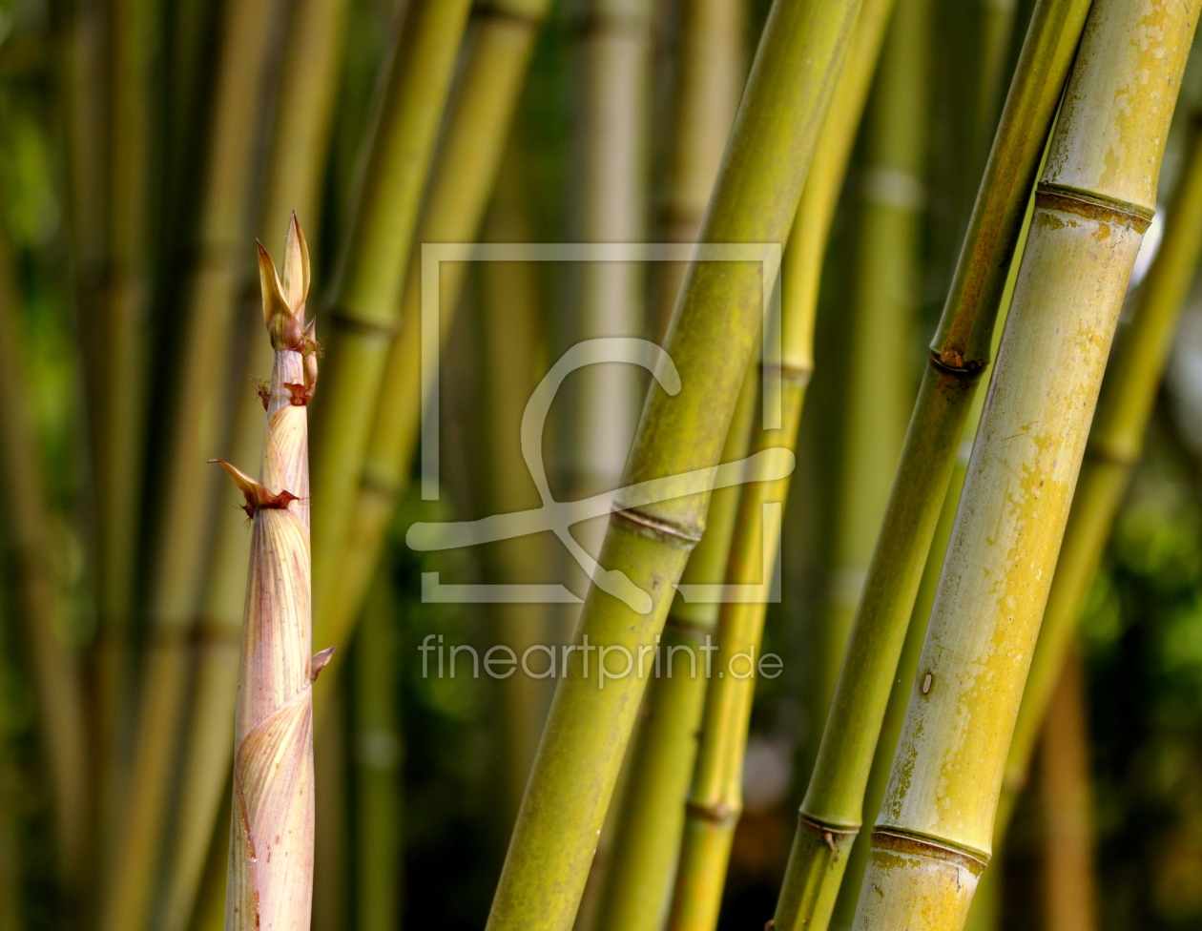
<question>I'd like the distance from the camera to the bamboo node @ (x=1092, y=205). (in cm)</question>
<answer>61.0</answer>
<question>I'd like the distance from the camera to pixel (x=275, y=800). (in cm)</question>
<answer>57.3</answer>
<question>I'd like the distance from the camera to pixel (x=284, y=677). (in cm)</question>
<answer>57.1</answer>
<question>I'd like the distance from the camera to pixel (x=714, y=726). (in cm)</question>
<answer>72.9</answer>
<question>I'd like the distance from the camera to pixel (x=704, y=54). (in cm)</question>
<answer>89.8</answer>
